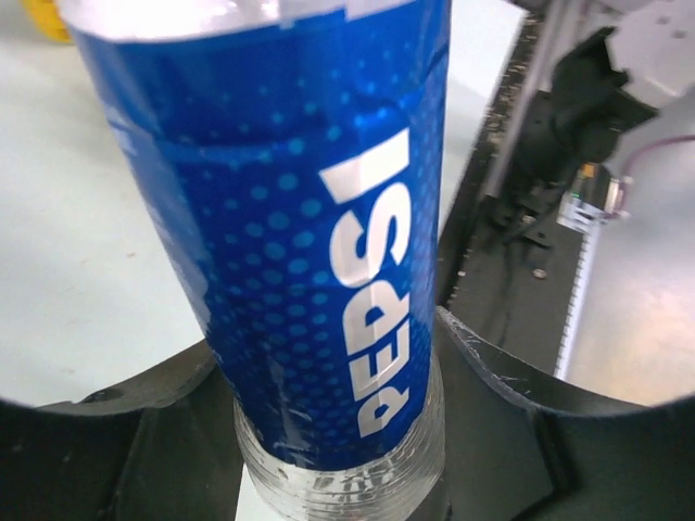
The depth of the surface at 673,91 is 32.0 centimetres.
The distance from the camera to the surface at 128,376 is 34.4 centimetres.
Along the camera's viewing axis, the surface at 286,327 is 6.9 centimetres out.
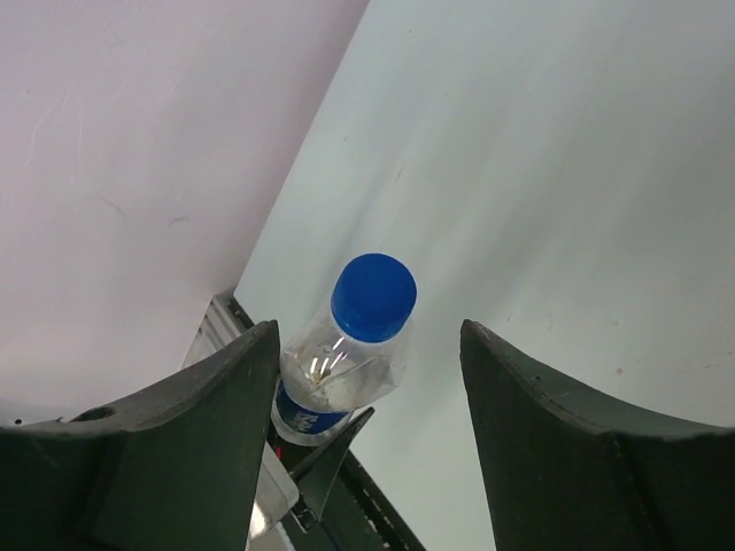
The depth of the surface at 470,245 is 47.7 centimetres.
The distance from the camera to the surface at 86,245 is 68.2 centimetres.
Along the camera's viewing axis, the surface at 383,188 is 59.0 centimetres out.
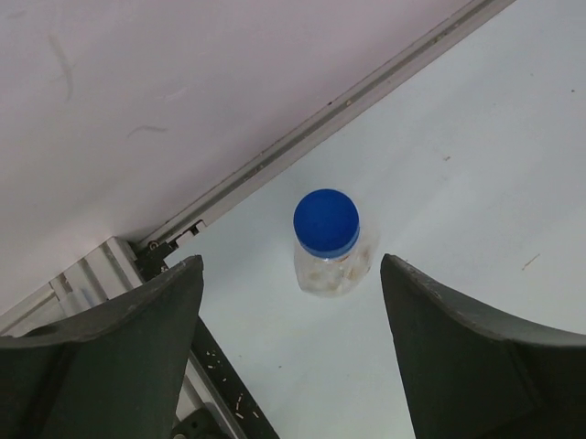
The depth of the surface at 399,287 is 11.9 centimetres.
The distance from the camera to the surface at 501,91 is 41.5 centimetres.
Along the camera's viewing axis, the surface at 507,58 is 42.4 centimetres out.
